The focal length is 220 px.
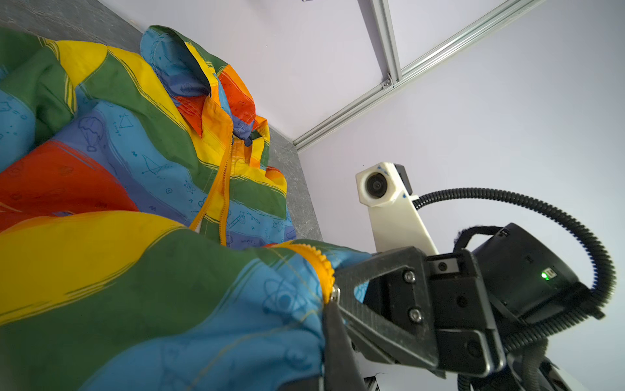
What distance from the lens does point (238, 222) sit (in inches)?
14.51

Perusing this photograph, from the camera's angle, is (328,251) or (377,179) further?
(377,179)

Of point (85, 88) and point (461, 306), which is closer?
point (461, 306)

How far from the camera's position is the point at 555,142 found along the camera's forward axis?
0.533m

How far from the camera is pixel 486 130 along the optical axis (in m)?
0.600

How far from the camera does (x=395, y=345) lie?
0.340 ft

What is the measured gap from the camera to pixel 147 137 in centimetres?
27.9

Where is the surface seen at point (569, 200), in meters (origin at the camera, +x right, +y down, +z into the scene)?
(0.584, 0.016, 0.505)

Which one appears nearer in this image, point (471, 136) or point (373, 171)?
point (373, 171)

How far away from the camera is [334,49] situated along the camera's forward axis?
57.2 centimetres

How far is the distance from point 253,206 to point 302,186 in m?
0.342

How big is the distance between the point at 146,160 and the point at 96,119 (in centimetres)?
5.7

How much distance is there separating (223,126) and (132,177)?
0.153m

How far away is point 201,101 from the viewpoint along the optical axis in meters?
0.384

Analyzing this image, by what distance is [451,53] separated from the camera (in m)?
0.657

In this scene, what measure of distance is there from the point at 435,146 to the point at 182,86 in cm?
64.1

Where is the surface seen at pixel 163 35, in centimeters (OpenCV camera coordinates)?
(-22.6, -21.8, 32.4)

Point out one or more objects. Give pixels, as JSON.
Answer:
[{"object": "orange zipper", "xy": [325, 267]}]
